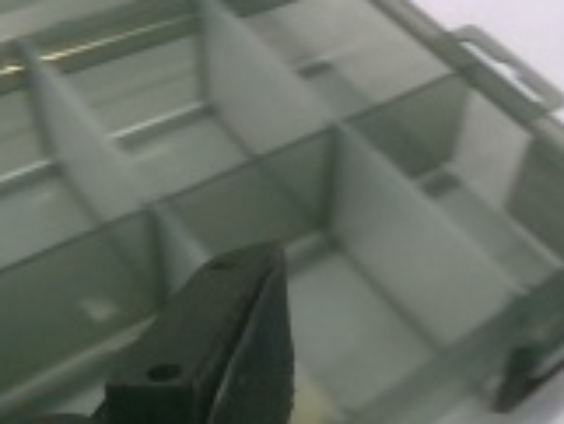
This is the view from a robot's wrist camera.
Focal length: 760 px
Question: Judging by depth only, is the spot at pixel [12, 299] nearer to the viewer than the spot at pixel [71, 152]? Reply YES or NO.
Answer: YES

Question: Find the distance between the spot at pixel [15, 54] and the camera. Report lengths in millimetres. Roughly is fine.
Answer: Around 200 mm

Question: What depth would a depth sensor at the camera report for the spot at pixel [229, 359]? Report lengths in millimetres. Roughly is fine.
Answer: Around 77 mm

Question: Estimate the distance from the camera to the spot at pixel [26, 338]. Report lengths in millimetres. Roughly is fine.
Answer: Around 169 mm

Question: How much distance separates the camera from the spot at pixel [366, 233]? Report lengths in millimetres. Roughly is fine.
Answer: Around 194 mm

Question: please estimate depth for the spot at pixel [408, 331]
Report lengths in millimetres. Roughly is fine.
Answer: Around 193 mm

